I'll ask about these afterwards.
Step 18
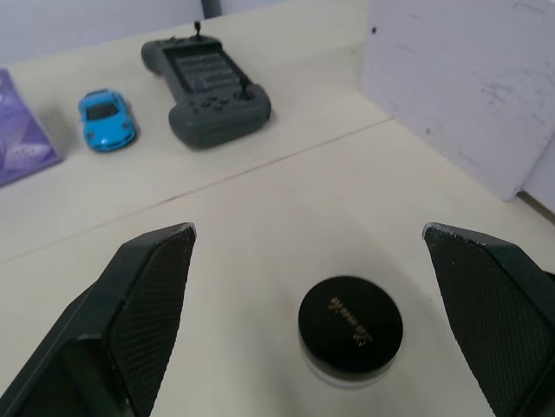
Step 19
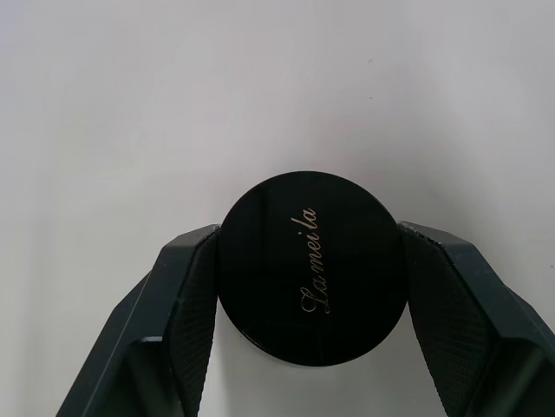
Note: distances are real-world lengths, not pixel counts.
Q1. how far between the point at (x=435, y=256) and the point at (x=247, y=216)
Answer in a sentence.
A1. The straight-line distance between the point at (x=435, y=256) and the point at (x=247, y=216) is 4.4 centimetres.

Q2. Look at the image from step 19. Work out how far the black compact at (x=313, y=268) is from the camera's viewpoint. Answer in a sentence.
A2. Relative to the camera, the black compact at (x=313, y=268) sits at a depth of 8.2 centimetres.

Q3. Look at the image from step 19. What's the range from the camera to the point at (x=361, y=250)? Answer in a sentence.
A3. The depth at the point at (x=361, y=250) is 8.4 centimetres.

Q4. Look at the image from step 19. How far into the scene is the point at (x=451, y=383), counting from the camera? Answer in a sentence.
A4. In camera coordinates, the point at (x=451, y=383) has a depth of 6.5 centimetres.

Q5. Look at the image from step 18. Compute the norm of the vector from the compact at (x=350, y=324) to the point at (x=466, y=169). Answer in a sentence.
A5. A string stretched from the compact at (x=350, y=324) to the point at (x=466, y=169) would measure 18.0 centimetres.

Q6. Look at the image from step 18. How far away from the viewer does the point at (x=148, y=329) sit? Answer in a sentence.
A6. The depth at the point at (x=148, y=329) is 6.8 centimetres.

